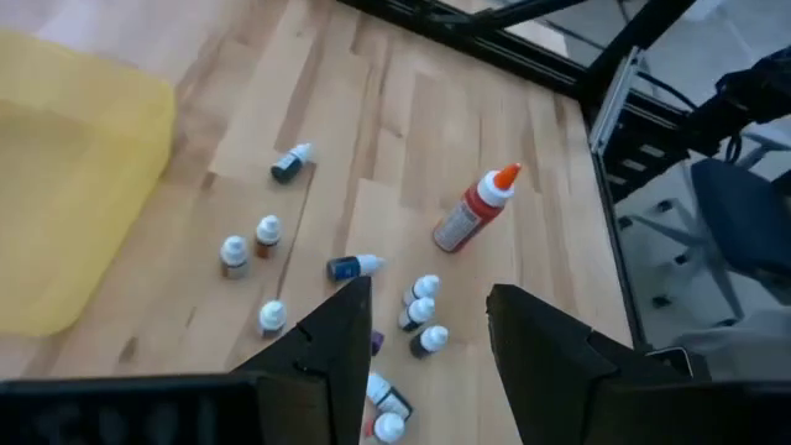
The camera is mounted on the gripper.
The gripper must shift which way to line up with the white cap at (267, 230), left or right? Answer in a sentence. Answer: I'd say left.
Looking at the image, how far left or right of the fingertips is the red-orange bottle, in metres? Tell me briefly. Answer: Approximately 0.056 metres right.
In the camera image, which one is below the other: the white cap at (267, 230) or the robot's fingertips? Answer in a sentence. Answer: The robot's fingertips appear below the white cap at (267, 230) in the camera image.
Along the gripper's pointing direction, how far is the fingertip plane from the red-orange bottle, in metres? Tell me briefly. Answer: The red-orange bottle: 0.223 metres.
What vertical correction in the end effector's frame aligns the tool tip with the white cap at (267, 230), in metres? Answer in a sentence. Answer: The gripper should go 0.049 metres down.
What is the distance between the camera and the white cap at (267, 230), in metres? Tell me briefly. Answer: Maybe 0.296 metres.
